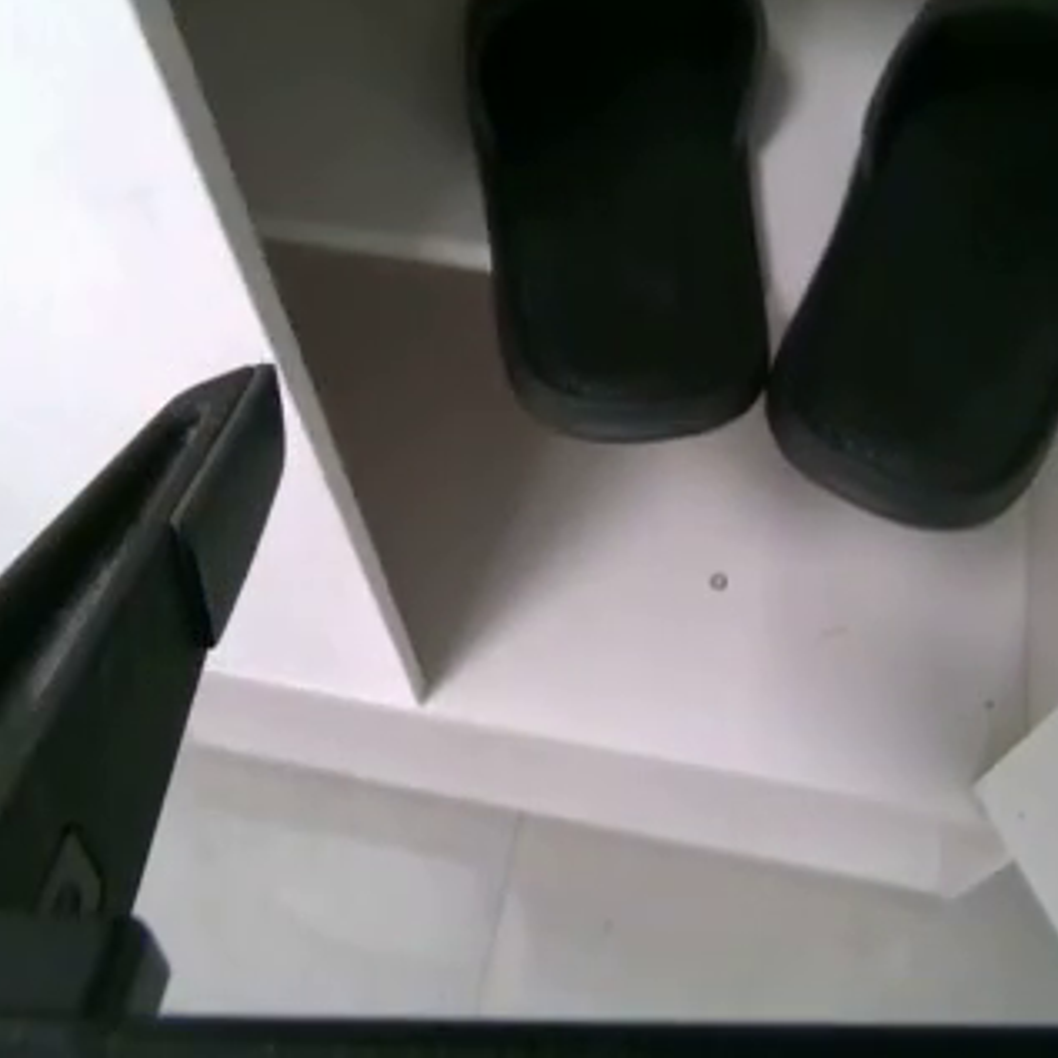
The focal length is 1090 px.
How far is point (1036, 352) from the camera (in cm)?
26.3
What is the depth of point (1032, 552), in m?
0.448
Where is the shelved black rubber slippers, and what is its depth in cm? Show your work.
Pixel: (622, 175)
Opposite edges: (478, 161), (749, 161)
Size in the image = 749 - 478 = 271 px
Actual size ≈ 7.4 cm
Distance from the camera = focal length × actual size / size in the image = 1090 × 7.4 / 271 = 29.8 cm
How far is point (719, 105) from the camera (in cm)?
30.4
